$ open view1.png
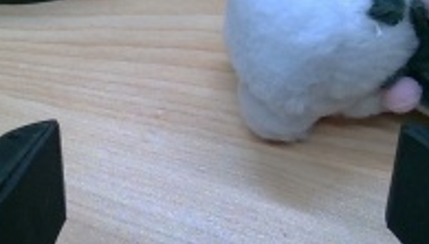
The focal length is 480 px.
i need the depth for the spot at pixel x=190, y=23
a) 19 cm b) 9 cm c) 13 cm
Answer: a)
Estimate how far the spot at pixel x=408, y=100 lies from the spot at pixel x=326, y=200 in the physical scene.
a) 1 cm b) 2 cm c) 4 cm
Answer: c)
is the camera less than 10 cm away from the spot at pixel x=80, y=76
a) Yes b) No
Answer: b)
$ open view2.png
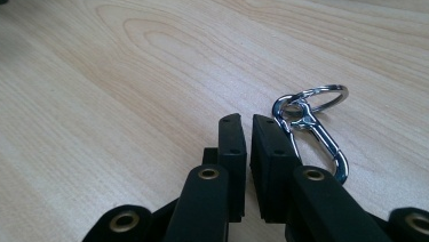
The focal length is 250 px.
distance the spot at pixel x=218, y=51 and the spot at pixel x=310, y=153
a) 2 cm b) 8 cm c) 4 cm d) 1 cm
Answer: b)
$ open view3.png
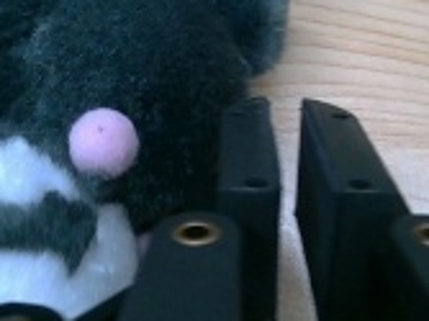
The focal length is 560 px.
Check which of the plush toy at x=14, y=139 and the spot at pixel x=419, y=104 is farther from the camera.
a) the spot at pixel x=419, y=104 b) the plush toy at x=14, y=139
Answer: a)
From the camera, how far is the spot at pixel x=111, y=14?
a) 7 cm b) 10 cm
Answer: b)
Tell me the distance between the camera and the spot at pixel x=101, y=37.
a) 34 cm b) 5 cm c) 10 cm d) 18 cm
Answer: c)
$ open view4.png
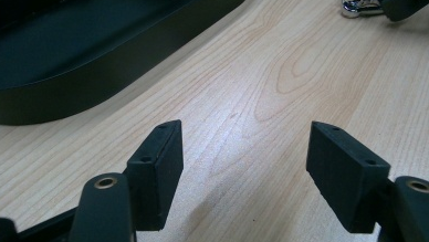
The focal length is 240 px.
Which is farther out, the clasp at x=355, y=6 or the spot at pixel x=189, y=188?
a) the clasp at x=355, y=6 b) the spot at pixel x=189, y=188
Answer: a)
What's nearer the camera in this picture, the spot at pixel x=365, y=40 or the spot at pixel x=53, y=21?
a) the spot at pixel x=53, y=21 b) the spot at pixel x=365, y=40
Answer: b)
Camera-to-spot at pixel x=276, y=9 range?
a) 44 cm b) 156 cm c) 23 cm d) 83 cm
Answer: c)
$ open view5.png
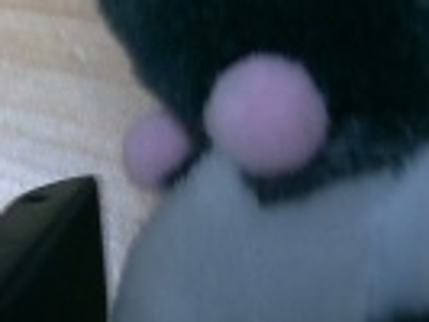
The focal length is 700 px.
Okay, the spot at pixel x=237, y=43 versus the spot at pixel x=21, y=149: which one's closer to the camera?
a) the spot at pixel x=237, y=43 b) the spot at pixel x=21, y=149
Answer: a)
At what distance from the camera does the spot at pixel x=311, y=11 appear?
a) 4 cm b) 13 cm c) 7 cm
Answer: c)
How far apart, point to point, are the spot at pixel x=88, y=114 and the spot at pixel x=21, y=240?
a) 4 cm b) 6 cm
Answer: a)
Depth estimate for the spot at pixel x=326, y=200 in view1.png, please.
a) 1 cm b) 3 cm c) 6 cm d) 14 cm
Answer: d)
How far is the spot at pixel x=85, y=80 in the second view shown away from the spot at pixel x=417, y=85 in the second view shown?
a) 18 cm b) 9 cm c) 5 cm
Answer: a)
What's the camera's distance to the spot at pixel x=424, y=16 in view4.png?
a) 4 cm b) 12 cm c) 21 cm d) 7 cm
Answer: c)
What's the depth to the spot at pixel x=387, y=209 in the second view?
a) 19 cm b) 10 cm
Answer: b)
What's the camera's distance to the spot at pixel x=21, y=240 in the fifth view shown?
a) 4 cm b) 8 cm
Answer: b)
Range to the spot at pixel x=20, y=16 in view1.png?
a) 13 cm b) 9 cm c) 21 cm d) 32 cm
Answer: c)
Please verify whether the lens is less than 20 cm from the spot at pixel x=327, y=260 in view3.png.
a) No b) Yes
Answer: b)
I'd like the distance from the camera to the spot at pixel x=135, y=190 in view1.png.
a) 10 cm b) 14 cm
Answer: b)
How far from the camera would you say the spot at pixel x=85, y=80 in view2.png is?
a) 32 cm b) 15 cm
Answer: b)
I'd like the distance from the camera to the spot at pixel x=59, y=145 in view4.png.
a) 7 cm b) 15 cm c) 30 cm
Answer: b)
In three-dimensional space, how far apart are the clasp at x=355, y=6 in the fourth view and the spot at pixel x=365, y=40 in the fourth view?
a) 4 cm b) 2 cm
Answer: a)
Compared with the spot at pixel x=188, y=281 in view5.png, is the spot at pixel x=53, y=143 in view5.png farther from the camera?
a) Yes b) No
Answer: a)
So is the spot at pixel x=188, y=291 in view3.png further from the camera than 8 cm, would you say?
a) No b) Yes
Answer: a)
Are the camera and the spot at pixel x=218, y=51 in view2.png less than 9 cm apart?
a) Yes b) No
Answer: b)
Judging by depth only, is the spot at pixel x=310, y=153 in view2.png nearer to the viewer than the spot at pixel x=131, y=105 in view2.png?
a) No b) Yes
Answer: b)
